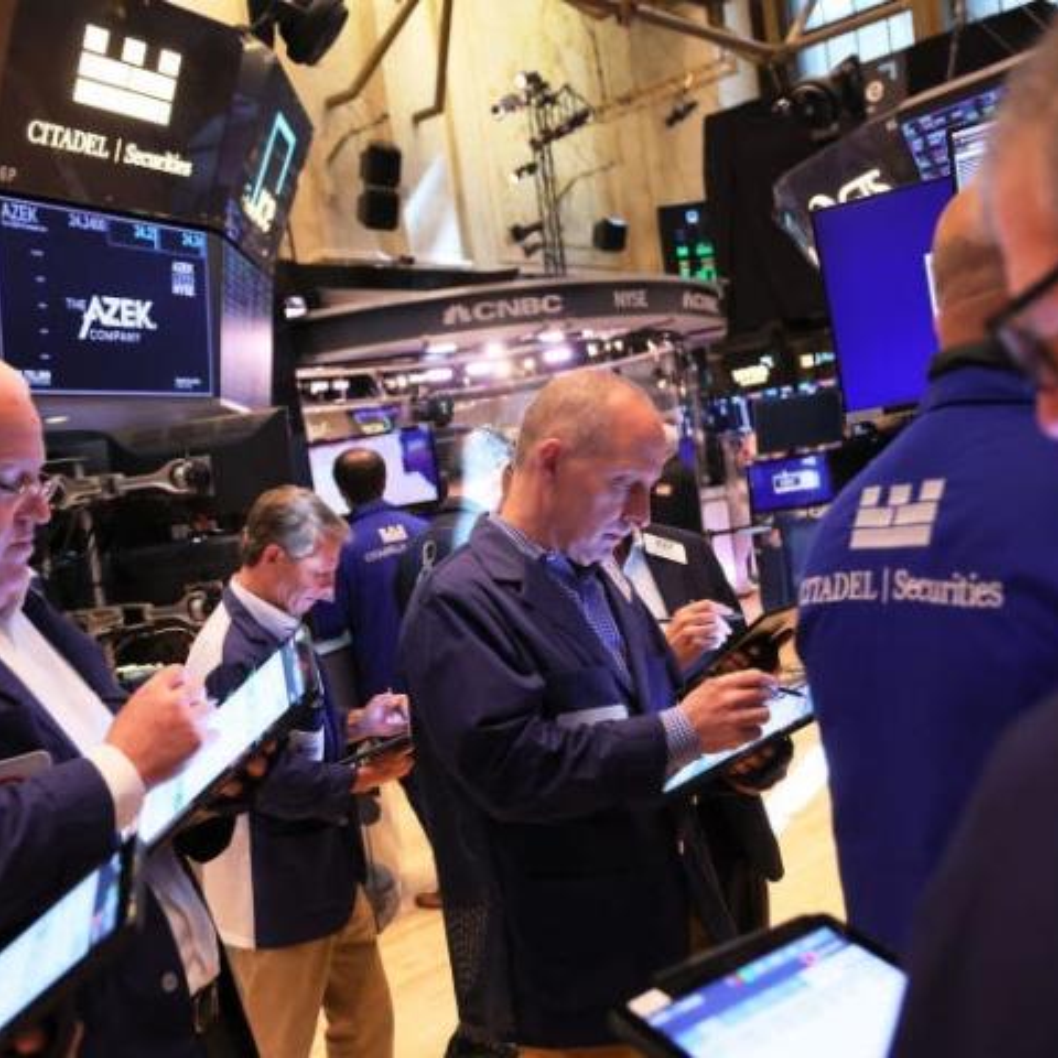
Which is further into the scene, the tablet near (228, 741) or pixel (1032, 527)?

The tablet near (228, 741).

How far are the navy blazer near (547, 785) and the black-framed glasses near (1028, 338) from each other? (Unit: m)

1.10 m.

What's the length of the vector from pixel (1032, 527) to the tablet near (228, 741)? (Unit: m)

0.81 m.

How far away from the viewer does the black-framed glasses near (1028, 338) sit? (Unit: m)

0.74 m.

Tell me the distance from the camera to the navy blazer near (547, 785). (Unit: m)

1.75 m.

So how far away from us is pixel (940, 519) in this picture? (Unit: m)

1.23 m.

